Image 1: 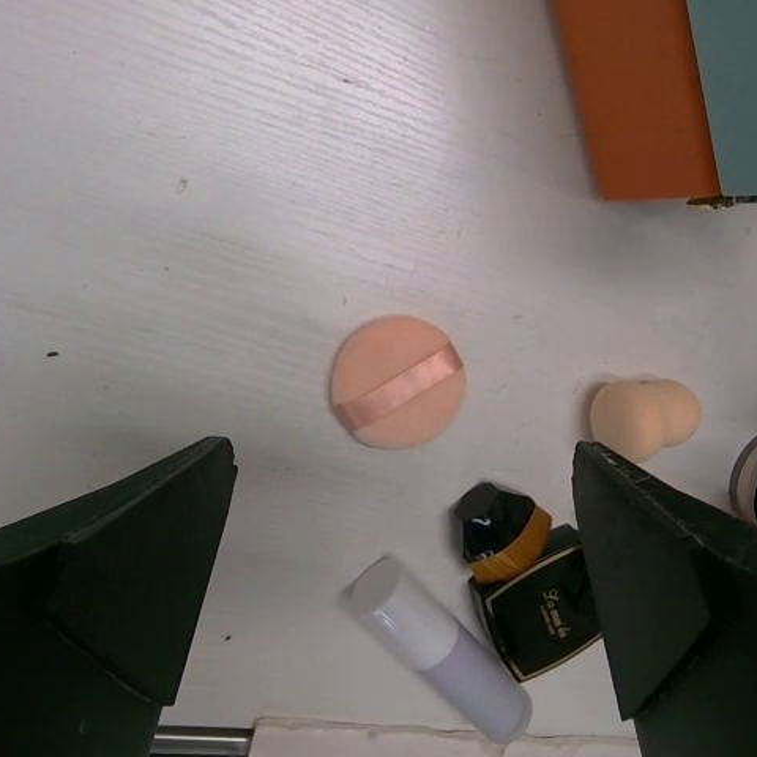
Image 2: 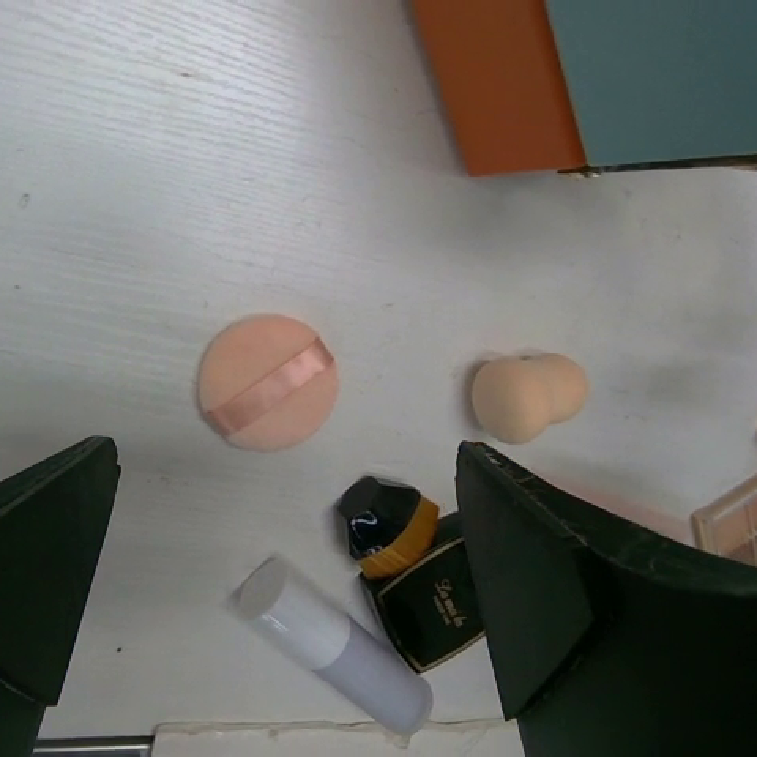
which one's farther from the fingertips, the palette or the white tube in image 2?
The palette.
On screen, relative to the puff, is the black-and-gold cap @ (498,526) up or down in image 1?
Down.
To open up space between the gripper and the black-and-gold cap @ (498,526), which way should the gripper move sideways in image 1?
Left.
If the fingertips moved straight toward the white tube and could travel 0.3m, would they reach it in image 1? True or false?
True.
